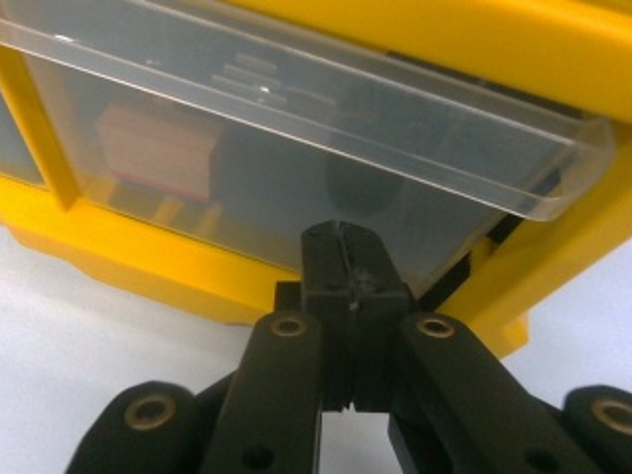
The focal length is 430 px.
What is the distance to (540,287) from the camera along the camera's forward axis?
0.087m

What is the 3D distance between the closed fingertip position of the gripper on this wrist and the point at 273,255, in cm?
2.4

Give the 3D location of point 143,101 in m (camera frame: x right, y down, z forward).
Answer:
(-0.039, -0.030, 0.094)

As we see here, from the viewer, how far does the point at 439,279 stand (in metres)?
0.097

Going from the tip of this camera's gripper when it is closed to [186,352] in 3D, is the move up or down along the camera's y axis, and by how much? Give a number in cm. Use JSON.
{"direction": "down", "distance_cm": 3.2}

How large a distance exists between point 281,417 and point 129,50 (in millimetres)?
66

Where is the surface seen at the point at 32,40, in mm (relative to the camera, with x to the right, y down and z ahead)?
(-53, -37, 77)

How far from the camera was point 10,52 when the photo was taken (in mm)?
89

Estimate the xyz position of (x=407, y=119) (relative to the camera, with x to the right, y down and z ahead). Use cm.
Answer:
(1.5, -2.0, 7.2)

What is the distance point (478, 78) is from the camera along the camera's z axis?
6.8 centimetres

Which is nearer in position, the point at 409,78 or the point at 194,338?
the point at 409,78

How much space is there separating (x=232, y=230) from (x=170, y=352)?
0.157 feet

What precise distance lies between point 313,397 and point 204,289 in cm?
7.8

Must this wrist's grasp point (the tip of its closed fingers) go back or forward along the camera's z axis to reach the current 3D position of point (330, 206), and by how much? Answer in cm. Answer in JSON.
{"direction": "back", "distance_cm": 2.6}

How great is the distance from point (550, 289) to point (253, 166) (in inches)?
2.69

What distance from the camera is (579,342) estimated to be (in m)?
0.171

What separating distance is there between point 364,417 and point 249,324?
48 millimetres

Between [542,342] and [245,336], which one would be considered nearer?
[245,336]

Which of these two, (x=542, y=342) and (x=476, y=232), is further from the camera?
(x=542, y=342)

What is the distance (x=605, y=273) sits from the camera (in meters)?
0.194

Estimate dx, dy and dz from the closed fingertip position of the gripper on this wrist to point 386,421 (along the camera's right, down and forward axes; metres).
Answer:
(0.019, 0.052, 0.024)

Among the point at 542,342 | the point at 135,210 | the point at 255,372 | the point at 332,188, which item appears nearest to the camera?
the point at 255,372

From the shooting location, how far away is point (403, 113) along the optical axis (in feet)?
0.235

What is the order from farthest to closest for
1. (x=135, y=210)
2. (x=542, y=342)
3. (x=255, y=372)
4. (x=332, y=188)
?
(x=542, y=342) > (x=135, y=210) > (x=332, y=188) > (x=255, y=372)

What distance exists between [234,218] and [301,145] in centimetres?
3.6

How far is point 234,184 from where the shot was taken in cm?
10.9

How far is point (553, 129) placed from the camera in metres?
0.069
